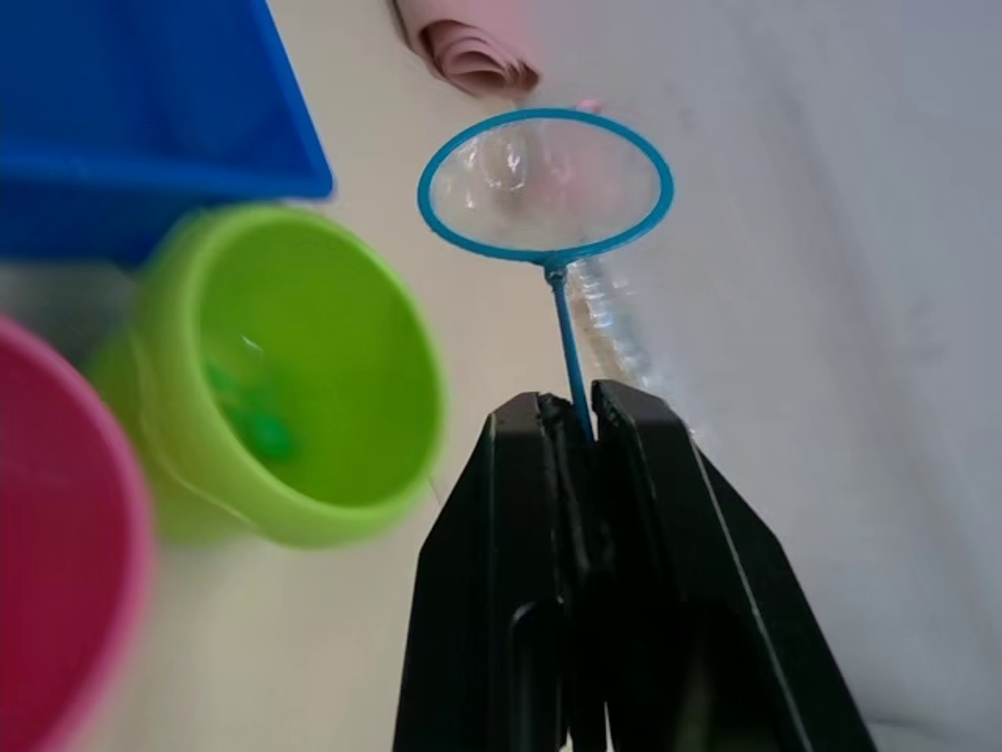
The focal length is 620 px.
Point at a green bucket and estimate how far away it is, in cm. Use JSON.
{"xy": [270, 376], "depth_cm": 25.2}
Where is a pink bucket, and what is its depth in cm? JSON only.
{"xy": [57, 415], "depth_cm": 14.0}
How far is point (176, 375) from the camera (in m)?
0.167
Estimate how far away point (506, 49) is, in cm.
62.8
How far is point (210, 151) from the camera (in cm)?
28.1
